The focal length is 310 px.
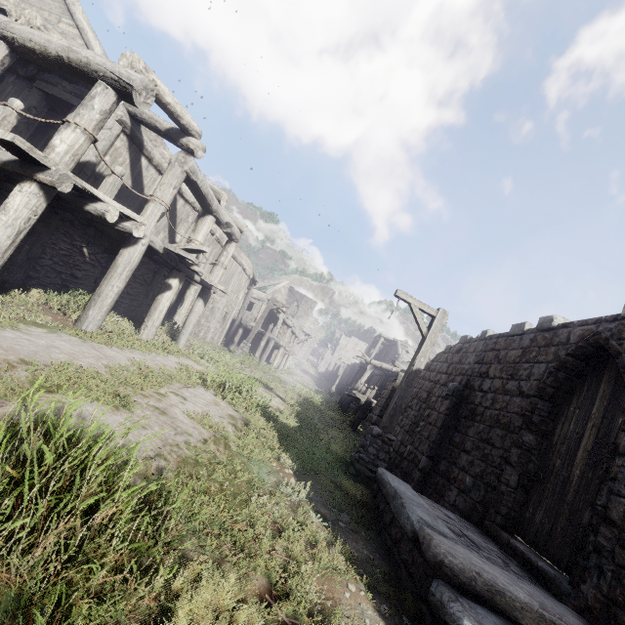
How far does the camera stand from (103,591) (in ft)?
6.02

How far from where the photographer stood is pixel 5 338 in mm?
3973

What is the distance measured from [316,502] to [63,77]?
11360 millimetres

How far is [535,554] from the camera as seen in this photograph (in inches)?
208

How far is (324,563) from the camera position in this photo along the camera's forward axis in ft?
11.2

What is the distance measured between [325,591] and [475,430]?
6319 millimetres

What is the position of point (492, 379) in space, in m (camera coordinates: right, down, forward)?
(4.80, 1.78, 8.32)

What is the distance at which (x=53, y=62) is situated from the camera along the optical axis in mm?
5645

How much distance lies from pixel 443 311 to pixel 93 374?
778cm

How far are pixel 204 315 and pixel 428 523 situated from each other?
50.9 feet

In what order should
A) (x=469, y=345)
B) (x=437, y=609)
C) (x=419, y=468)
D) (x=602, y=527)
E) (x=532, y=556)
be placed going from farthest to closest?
(x=469, y=345) → (x=419, y=468) → (x=532, y=556) → (x=602, y=527) → (x=437, y=609)

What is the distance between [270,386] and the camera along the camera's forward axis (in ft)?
44.1

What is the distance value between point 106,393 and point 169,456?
1.30m

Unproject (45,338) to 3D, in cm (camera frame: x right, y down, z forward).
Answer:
(-399, 39, 467)

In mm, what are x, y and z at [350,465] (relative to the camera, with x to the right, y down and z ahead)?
(942, 3830, 7832)

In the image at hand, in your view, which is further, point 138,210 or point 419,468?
point 138,210

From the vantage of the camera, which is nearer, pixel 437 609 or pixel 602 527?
pixel 437 609

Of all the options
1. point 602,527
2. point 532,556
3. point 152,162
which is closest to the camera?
point 602,527

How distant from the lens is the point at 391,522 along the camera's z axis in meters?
4.95

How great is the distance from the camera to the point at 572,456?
221 inches

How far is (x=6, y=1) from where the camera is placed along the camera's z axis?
8.88 m

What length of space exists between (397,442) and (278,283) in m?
23.9
